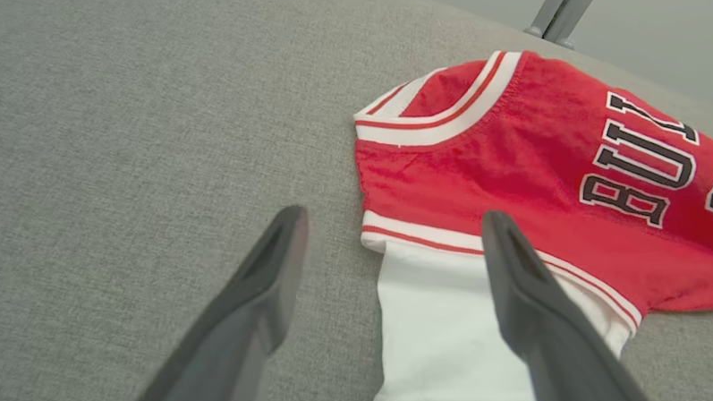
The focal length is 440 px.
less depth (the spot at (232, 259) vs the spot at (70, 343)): The spot at (70, 343).
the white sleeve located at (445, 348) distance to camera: 20.0 centimetres.
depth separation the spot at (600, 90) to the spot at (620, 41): 54.8 centimetres.
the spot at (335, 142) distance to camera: 26.4 centimetres.
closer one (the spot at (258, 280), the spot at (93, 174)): The spot at (258, 280).
